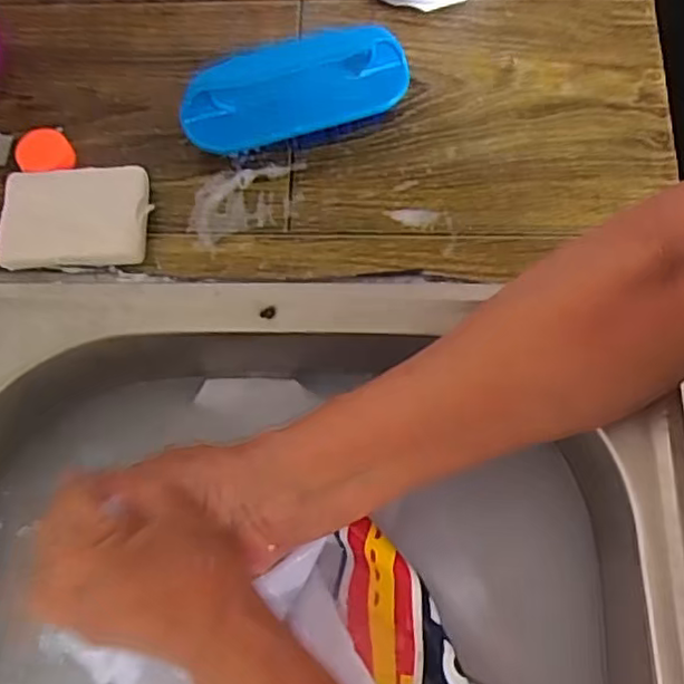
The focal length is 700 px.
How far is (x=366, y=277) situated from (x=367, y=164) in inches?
2.95

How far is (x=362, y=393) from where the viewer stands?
0.334 m

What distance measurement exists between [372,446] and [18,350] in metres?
0.202

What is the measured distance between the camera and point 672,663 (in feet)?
1.011

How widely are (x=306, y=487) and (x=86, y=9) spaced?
1.158 ft

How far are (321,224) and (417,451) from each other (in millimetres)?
146

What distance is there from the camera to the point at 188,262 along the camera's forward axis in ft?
1.292

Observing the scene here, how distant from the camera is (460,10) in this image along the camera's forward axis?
0.459 m

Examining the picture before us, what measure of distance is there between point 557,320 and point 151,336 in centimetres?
21.3

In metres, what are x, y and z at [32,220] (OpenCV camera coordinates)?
(-0.169, -0.066, 0.387)

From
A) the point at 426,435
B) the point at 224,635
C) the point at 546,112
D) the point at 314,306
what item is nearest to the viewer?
the point at 224,635

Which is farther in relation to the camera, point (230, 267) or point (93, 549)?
point (230, 267)

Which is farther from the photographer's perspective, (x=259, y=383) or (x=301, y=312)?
(x=259, y=383)

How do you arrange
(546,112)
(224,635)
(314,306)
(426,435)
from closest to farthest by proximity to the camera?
(224,635) → (426,435) → (314,306) → (546,112)

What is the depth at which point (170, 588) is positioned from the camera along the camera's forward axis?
0.950ft

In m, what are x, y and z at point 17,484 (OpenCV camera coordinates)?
(-0.185, 0.081, 0.395)

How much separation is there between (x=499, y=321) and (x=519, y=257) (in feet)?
0.287

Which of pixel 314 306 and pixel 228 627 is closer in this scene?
pixel 228 627

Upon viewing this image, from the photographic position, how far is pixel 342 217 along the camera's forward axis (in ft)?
1.323

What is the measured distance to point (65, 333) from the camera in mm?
382

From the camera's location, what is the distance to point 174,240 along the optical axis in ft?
1.311

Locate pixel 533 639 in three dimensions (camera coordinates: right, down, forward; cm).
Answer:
(10.0, 15.5, 35.9)

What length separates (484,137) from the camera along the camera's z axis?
420mm
